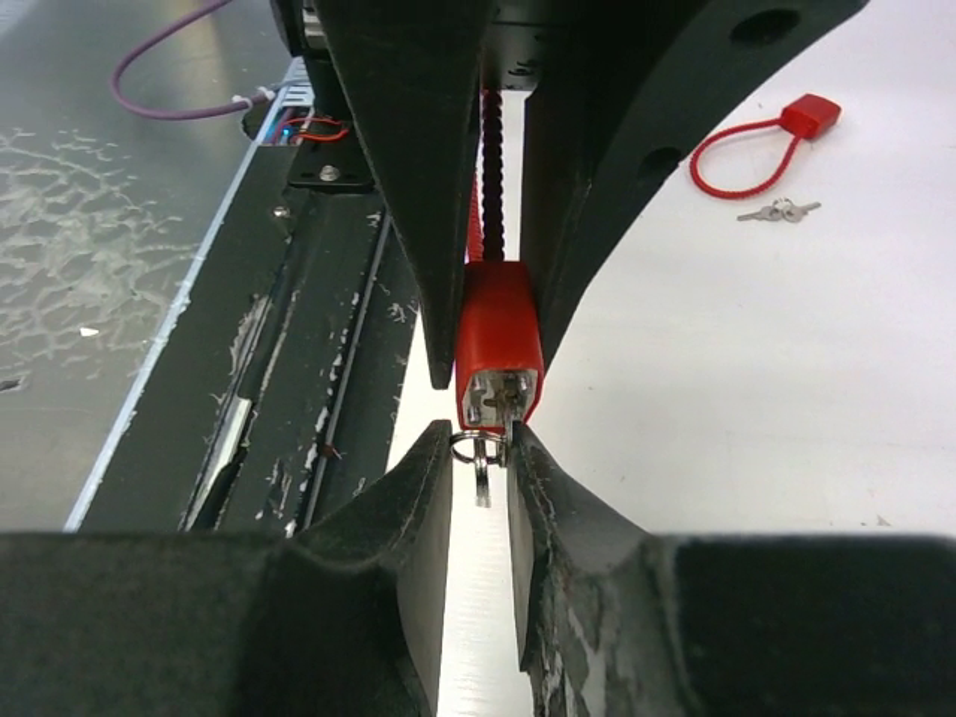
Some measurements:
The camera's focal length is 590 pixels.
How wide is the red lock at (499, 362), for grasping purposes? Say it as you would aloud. Two centimetres
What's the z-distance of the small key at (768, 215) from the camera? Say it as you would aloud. Forty-two centimetres
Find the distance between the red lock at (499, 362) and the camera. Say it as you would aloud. Thirteen centimetres
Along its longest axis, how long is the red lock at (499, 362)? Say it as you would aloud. Four centimetres
